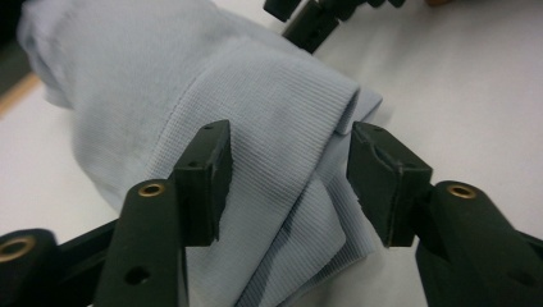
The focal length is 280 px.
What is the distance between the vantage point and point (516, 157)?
13.1 cm

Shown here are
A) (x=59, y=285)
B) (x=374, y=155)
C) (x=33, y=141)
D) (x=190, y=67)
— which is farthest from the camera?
(x=33, y=141)

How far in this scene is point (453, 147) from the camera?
0.14 m

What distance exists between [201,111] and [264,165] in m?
0.04

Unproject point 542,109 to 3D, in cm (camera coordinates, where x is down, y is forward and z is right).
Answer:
(-2.3, 14.1, 13.8)

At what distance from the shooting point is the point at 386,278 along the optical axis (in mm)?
119

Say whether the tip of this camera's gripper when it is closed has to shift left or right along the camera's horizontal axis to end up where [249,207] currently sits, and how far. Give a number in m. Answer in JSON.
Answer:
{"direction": "left", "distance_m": 0.019}

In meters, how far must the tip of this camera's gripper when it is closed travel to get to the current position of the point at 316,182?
0.01

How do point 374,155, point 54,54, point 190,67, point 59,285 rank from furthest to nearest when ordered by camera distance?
point 54,54, point 190,67, point 374,155, point 59,285

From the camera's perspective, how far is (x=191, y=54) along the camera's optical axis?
142 millimetres

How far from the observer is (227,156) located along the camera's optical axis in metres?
0.10

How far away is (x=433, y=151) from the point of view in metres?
0.14

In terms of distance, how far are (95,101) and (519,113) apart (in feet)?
0.75

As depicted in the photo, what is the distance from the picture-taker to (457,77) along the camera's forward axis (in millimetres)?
166

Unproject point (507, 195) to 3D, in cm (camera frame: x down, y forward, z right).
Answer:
(1.9, 12.4, 10.6)

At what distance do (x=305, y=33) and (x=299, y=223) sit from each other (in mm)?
120

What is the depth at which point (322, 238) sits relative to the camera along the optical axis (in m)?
0.11

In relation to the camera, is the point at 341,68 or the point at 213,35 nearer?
the point at 213,35

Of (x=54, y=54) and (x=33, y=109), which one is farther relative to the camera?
(x=33, y=109)

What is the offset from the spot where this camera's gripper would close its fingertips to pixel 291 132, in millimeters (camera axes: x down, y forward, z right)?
(-11, 5, -2)

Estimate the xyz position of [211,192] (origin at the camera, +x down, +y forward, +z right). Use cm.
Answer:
(1.1, 7.9, -1.7)

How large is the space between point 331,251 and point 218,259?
4.6 centimetres

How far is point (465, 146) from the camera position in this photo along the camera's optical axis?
0.14 m

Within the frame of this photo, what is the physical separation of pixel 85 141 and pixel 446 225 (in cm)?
18.2

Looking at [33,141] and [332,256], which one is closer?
[332,256]

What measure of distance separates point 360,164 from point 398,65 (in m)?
0.12

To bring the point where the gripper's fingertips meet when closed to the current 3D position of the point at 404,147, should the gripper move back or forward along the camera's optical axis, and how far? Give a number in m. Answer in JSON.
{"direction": "back", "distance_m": 0.026}
